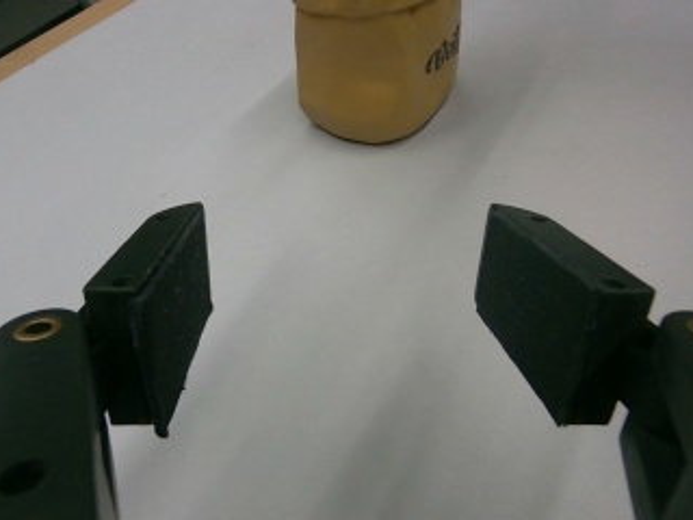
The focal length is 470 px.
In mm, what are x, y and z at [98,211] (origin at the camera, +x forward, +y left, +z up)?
(220, 122, 24)

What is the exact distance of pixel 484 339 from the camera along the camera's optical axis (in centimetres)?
15.9

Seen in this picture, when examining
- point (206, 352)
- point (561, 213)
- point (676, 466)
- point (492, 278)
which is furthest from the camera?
point (561, 213)

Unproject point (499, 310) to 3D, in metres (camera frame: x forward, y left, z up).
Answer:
(0.105, -0.033, -0.011)

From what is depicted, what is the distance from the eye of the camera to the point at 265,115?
10.02 inches

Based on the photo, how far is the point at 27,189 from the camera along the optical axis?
0.238m

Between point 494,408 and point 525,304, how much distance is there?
61mm

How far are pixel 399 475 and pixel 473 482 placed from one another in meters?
0.020

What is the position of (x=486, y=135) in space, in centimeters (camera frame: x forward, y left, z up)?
(22.3, -6.4, 5.8)

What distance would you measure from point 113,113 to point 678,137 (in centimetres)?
29.3

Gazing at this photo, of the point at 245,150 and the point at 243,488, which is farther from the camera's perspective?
the point at 245,150

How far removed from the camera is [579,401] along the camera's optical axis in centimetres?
8.5

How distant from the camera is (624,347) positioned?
3.19 inches

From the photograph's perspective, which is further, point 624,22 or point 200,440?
point 624,22

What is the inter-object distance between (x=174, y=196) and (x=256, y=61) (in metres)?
0.122

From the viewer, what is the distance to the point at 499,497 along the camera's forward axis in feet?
0.422

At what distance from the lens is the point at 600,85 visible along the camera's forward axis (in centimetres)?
23.8

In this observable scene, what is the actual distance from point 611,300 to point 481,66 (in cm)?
21.8

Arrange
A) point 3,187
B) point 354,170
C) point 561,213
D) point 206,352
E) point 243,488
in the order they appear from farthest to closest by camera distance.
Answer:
point 3,187
point 354,170
point 561,213
point 206,352
point 243,488

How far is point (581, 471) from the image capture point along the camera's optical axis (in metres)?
0.131

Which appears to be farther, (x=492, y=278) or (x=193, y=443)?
(x=193, y=443)

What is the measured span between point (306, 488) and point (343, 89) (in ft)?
0.521

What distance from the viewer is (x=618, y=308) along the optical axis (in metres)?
0.078
